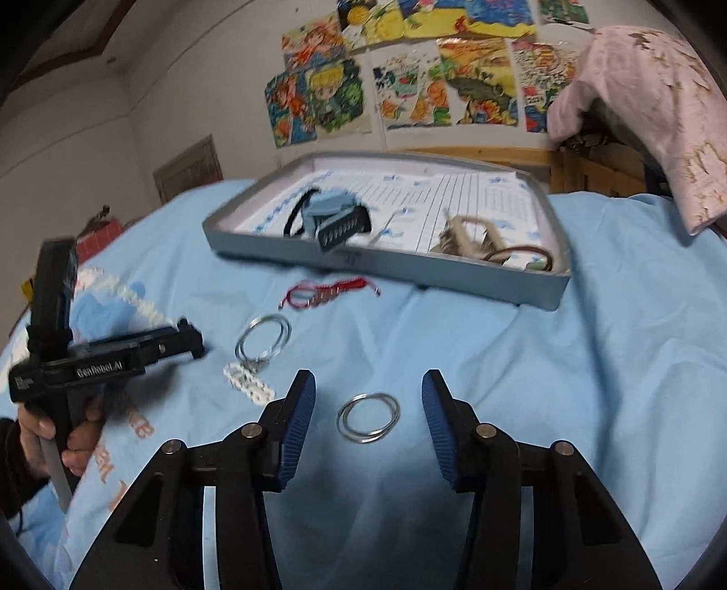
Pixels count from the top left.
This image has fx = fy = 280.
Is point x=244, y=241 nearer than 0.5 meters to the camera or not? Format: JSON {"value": true}
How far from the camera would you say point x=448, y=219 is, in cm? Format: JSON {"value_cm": 25.0}
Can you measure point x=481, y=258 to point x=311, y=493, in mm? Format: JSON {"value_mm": 170}
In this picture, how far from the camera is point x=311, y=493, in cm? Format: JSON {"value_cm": 9.9}
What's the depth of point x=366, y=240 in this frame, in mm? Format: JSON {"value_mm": 241}
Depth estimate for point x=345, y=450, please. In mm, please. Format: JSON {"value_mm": 116}
